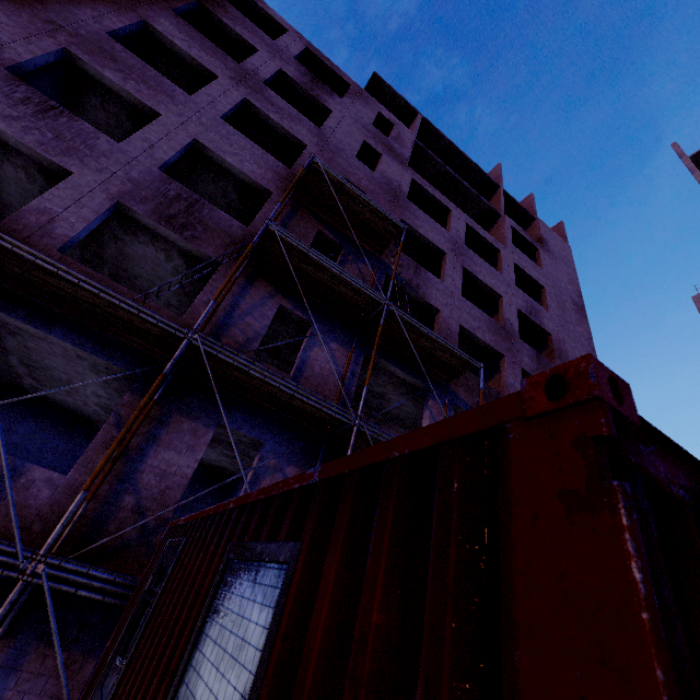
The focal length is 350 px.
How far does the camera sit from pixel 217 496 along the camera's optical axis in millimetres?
14625

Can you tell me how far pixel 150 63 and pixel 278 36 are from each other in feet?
27.5

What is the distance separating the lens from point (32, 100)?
9.04 m

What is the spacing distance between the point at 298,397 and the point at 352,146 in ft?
46.1

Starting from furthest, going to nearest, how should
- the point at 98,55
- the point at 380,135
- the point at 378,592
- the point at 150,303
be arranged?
the point at 380,135 > the point at 98,55 > the point at 150,303 > the point at 378,592

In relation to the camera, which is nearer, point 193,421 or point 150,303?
point 193,421

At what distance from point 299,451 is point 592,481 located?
344 inches

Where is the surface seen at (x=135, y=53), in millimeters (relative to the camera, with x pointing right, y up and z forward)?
(-8515, 11765, 13867)

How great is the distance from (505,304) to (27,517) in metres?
19.0

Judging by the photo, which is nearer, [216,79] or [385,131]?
[216,79]

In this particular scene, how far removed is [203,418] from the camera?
7.97 metres

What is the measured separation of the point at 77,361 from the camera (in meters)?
9.00

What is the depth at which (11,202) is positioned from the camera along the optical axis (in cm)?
1083

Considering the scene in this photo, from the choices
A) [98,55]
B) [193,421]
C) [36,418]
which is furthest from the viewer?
[36,418]

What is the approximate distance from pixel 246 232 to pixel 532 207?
2657 cm

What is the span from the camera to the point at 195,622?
2.04 m

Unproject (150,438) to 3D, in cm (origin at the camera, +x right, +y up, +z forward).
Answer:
(-414, -182, 725)

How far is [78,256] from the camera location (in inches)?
476

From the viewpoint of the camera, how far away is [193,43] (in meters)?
13.6

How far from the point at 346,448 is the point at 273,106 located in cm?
1423

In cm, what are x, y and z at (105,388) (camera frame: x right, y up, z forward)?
(-702, -112, 1005)

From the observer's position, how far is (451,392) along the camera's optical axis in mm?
12945

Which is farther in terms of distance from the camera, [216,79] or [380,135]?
[380,135]
